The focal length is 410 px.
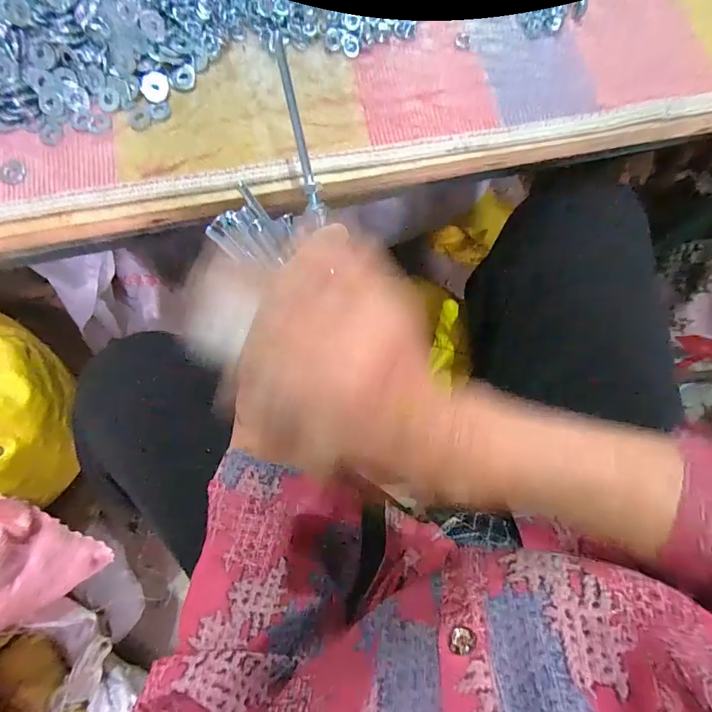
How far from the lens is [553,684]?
0.561ft

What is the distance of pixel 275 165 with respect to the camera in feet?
1.058

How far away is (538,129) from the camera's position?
1.091 ft

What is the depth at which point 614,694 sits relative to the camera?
6.81 inches

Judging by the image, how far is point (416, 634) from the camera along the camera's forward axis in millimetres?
229

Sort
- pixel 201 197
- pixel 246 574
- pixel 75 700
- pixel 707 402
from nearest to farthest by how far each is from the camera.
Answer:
pixel 246 574
pixel 201 197
pixel 75 700
pixel 707 402

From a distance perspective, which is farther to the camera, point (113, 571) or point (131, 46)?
point (113, 571)

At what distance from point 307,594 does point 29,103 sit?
43.6cm

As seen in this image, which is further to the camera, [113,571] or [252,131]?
[113,571]

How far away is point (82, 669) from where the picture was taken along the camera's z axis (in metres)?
0.418

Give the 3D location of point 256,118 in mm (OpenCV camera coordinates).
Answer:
(-81, -194, 336)

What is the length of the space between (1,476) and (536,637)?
0.442 m

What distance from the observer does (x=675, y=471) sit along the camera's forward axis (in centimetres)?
20.9

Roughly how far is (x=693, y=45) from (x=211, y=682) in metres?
0.596

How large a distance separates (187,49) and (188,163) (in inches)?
4.24

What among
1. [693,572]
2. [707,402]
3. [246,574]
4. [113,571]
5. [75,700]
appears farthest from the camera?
[707,402]

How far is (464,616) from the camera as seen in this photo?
223mm

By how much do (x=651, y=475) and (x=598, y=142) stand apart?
273mm

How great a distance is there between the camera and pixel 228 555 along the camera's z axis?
0.266 meters

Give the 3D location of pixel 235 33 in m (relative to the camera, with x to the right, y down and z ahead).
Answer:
(-0.103, -0.276, 0.352)

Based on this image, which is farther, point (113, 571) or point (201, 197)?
point (113, 571)

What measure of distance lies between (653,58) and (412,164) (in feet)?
0.751

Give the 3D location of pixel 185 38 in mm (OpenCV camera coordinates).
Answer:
(-143, -266, 345)
